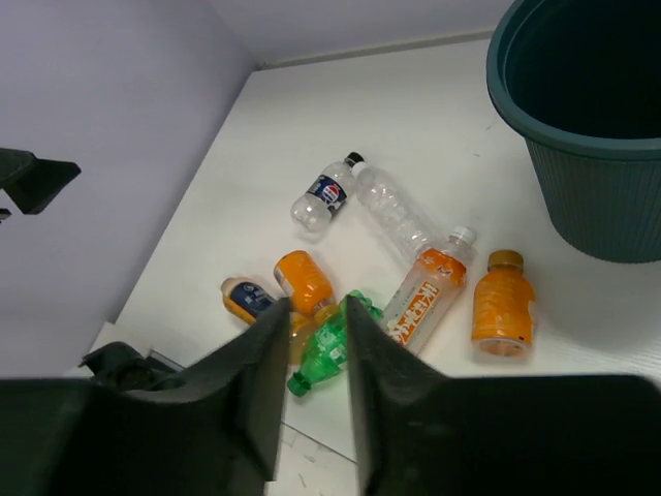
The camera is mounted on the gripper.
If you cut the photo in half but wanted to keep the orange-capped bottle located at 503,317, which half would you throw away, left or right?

left

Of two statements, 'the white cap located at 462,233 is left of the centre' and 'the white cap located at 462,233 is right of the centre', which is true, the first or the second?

the second

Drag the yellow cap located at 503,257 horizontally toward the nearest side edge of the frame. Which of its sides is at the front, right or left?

right

